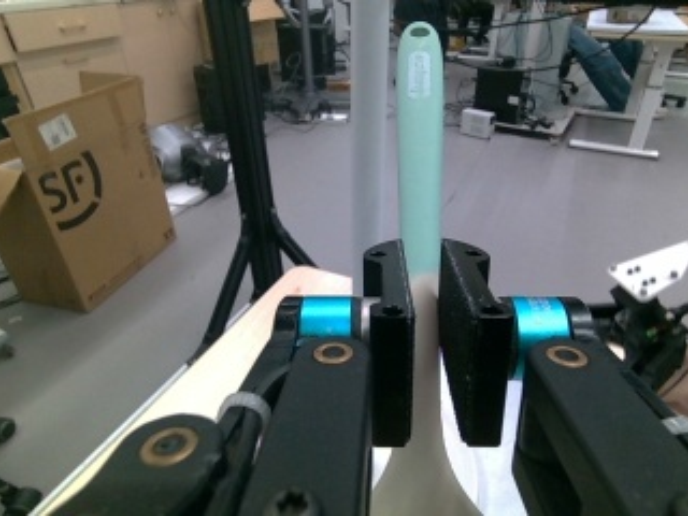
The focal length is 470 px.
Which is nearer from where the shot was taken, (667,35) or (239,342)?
(239,342)

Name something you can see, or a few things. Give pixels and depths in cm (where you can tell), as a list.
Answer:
- grey pole (368, 119): 21.7 cm
- cardboard box (69, 203): 152.5 cm
- utensil (418, 138)

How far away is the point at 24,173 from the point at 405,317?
1601 millimetres

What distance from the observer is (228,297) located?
144.9cm

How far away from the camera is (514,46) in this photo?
3.108 metres

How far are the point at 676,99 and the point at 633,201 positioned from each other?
2102mm

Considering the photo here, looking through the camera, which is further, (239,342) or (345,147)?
(345,147)

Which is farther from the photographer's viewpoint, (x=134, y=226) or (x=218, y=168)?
(x=218, y=168)

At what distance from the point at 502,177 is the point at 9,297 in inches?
89.60

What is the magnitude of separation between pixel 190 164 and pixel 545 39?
7.730ft

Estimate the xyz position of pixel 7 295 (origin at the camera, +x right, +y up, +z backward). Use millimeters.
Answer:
(-1213, -136, -1766)

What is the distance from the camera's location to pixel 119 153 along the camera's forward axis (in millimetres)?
1672

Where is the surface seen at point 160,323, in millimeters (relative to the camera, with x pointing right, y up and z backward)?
(-610, -219, -1602)

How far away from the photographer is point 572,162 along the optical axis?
2649mm

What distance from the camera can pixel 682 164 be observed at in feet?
8.490

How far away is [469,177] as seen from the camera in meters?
2.519

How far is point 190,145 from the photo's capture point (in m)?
2.426

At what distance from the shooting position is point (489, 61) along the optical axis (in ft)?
10.428
